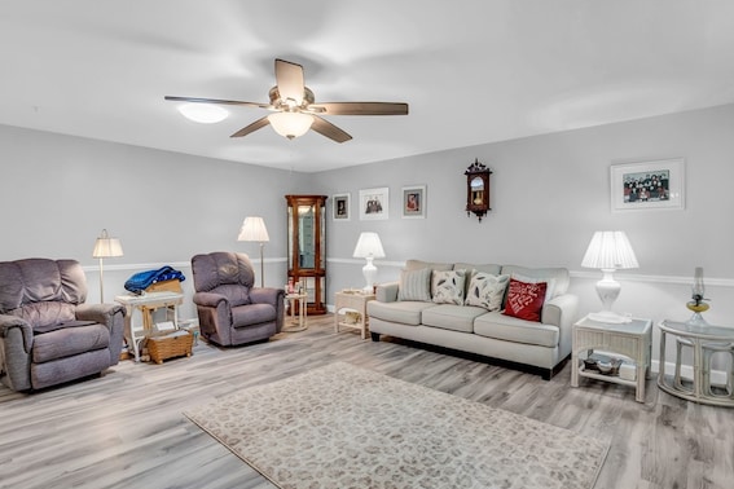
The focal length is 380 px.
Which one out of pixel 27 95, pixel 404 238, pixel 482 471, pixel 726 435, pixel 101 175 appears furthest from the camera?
pixel 404 238

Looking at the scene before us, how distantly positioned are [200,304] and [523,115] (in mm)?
4039

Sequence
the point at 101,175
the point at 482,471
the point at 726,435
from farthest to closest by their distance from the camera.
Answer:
1. the point at 101,175
2. the point at 726,435
3. the point at 482,471

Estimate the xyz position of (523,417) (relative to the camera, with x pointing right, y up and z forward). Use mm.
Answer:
(1112, -1236, 2787)

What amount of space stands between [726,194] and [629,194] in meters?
0.68

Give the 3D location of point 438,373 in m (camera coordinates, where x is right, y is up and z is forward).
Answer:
(0.67, -1.23, 3.70)

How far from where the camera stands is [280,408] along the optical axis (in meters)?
2.84

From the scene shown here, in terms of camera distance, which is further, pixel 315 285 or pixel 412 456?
pixel 315 285

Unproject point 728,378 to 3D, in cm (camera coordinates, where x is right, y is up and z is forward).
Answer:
(302, -112, 334)

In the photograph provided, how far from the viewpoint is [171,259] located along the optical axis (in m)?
5.13

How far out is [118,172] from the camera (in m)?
4.63

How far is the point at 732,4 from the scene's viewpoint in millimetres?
1986

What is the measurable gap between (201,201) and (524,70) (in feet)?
14.6

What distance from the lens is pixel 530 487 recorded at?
200cm

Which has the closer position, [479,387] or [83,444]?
[83,444]

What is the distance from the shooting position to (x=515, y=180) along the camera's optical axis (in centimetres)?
460

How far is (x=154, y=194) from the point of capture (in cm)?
496

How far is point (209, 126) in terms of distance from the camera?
395 centimetres

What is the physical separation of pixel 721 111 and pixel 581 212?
1336mm

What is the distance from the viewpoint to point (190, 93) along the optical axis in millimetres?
3035

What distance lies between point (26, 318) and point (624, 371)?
5.24 m

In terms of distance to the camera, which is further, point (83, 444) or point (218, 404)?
point (218, 404)

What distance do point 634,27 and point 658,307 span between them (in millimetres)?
2696
